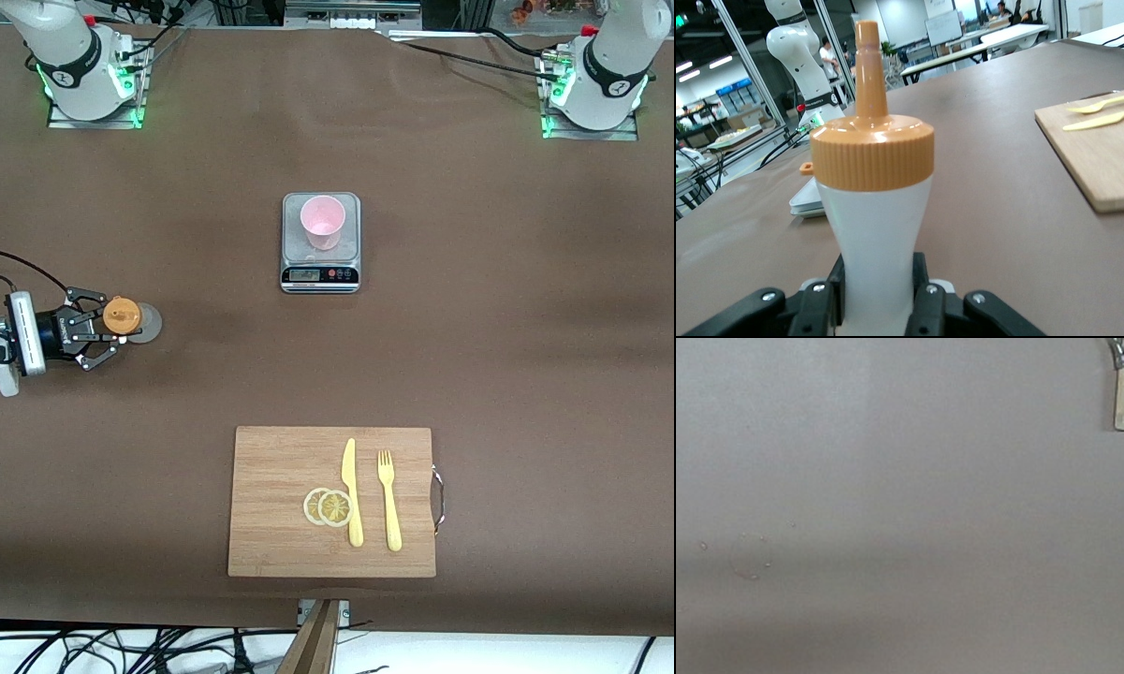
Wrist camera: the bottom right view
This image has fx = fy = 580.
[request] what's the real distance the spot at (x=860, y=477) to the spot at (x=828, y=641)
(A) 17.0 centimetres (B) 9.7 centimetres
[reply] (A) 17.0 centimetres
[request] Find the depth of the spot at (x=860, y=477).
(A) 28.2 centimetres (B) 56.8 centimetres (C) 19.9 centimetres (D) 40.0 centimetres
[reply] (B) 56.8 centimetres
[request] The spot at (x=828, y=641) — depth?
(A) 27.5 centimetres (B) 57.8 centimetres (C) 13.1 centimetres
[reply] (B) 57.8 centimetres
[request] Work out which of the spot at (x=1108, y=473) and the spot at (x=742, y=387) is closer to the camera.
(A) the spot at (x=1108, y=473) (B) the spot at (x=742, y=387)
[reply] (B) the spot at (x=742, y=387)
